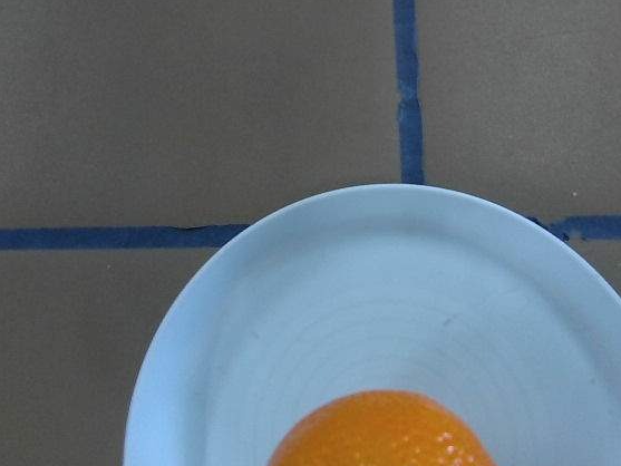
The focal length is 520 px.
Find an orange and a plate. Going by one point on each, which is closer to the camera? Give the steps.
Orange: pixel (374, 442), depth ≈ 15.4 cm
Plate: pixel (430, 291), depth ≈ 19.8 cm
Depths: 15.4 < 19.8
Closer: orange
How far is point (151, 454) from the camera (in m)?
0.193
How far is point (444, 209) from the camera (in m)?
0.193
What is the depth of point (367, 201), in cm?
19.7
